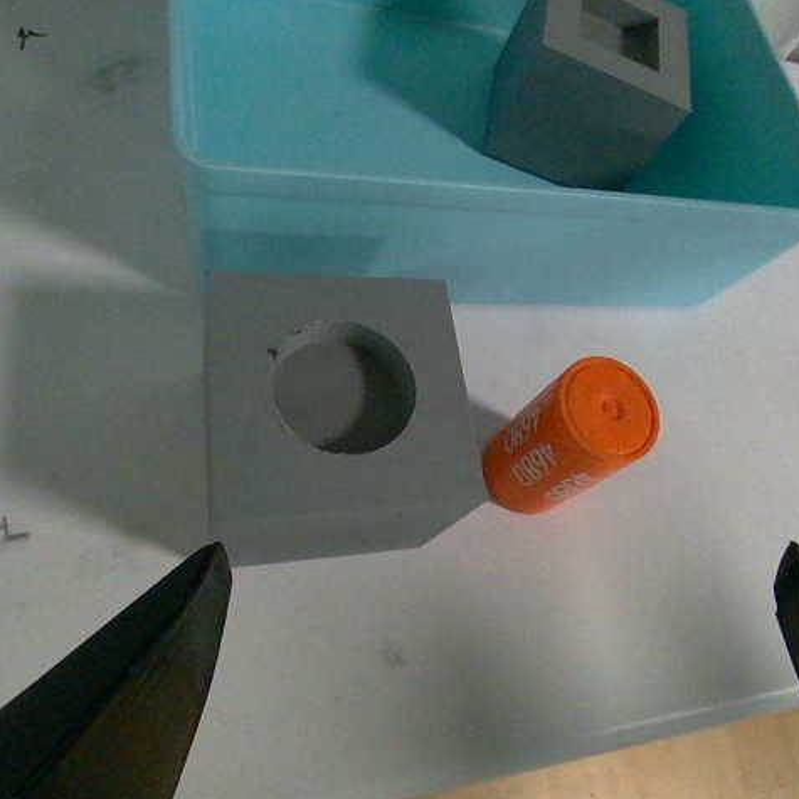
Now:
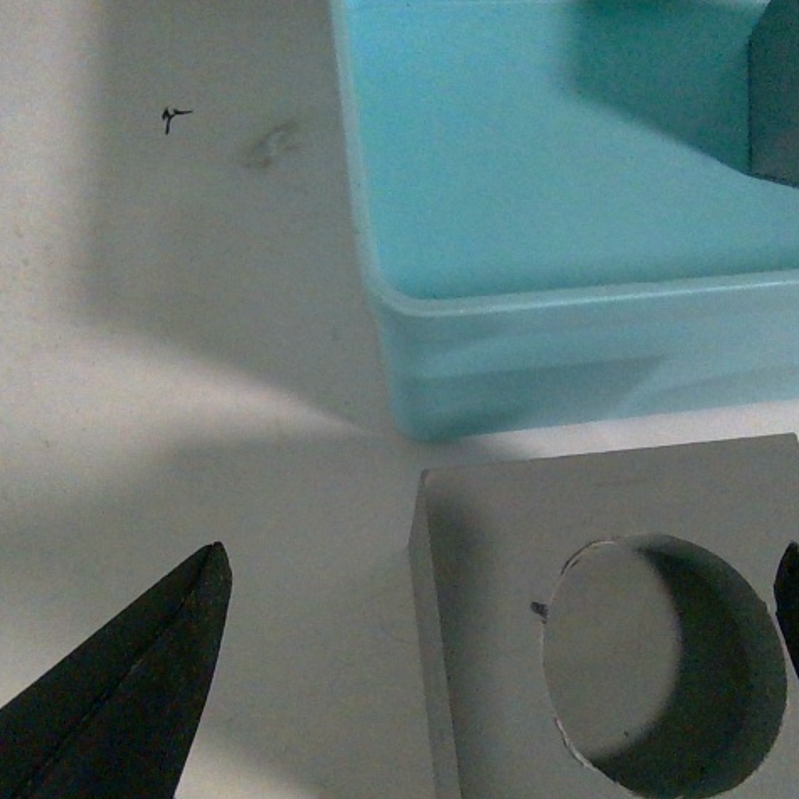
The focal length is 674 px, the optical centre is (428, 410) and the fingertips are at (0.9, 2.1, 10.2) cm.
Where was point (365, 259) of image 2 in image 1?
[176, 132]
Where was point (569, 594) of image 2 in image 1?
[298, 360]
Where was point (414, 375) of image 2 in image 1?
[210, 227]
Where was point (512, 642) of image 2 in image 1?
[252, 368]
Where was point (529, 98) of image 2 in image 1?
[326, 69]
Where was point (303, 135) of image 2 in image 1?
[144, 72]
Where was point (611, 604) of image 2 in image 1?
[324, 370]
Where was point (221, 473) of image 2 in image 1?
[57, 308]
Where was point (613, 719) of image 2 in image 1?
[316, 425]
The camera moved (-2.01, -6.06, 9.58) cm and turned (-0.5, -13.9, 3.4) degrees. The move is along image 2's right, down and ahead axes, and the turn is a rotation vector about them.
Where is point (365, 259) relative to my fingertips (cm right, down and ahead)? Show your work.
Same point in image 1: (176, 132)
Lens distortion: small
Without the rotation = (176, 132) rotated by (0.5, 13.9, -3.4) degrees = (334, 152)
Disparity in y = 152 - 259 = -107 px
Pixels from centre = 152 - 410 = -258 px
Depth = (focal length * move down - pixels from centre * move ahead) / disparity = (674 * (-6.06) - (-258) * 9.58) / (-107) = (-4084.44 - (-2471.64)) / (-107) = -1612.8 / (-107) = 15.1 cm
Right of the camera = (x - centre x) * depth / focal length = (365 - 428) * 15.1 / 674 = -1.4 cm
Down from the camera = (y - centre y) * depth / focal length = (259 - 410) * 15.1 / 674 = -3.4 cm
From the fingertips = (right, down, depth) - fingertips = (-1.4, -3.4, 15.1) - (0.9, 2.1, 10.2) = (-2.3, -5.5, 4.9) cm
If I closed now, would that point be between the fingertips? no
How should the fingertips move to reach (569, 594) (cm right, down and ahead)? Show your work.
Same point in image 1: (298, 360)
Lens distortion: small
Without the rotation = (298, 360) rotated by (0.5, 13.9, -3.4) degrees = (460, 358)
Disparity in y = 358 - 594 = -236 px
Pixels from centre = 358 - 410 = -52 px
Depth = (focal length * move down - pixels from centre * move ahead) / disparity = (674 * (-6.06) - (-52) * 9.58) / (-236) = (-4084.44 - (-498.16)) / (-236) = -3586.28 / (-236) = 15.2 cm
Right of the camera = (x - centre x) * depth / focal length = (569 - 428) * 15.2 / 674 = 3.2 cm
Down from the camera = (y - centre y) * depth / focal length = (594 - 410) * 15.2 / 674 = 4.1 cm
From the fingertips = (right, down, depth) - fingertips = (3.2, 4.1, 15.2) - (0.9, 2.1, 10.2) = (2.3, 2.0, 5.0) cm
If I closed now, would that point be between the fingertips? no
